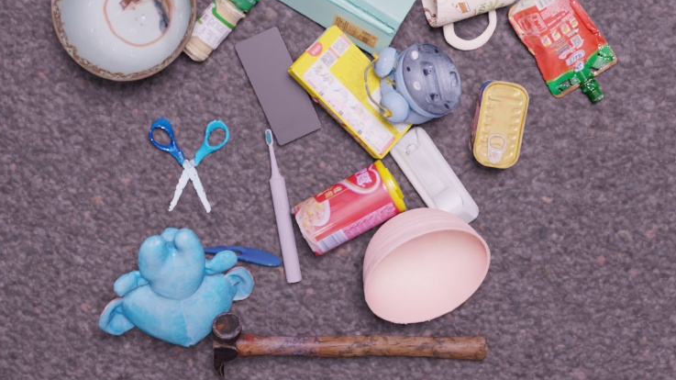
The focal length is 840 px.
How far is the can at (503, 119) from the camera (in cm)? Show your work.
Edge pixels: (506, 81), (490, 167)
Actual size ≈ 10.4 cm
Size in the image = √((506 − 490)² + (167 − 81)²) = 87 px
Depth = focal length × actual size / size in the image = 840 × 10.4 / 87 = 100.4 cm
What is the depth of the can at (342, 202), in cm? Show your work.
Edge pixels: (302, 234), (396, 182)
Actual size ≈ 12.7 cm
Size in the image = √((396 − 302)² + (234 − 182)²) = 107 px
Depth = focal length × actual size / size in the image = 840 × 12.7 / 107 = 99.7 cm
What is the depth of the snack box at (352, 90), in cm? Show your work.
Edge pixels: (309, 46), (400, 138)
Actual size ≈ 15.2 cm
Size in the image = √((400 − 309)² + (138 − 46)²) = 129 px
Depth = focal length × actual size / size in the image = 840 × 15.2 / 129 = 99.0 cm
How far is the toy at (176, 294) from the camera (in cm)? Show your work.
Edge pixels: (175, 227), (116, 335)
Actual size ≈ 14.2 cm
Size in the image = √((175 − 116)² + (335 − 227)²) = 123 px
Depth = focal length × actual size / size in the image = 840 × 14.2 / 123 = 97.0 cm
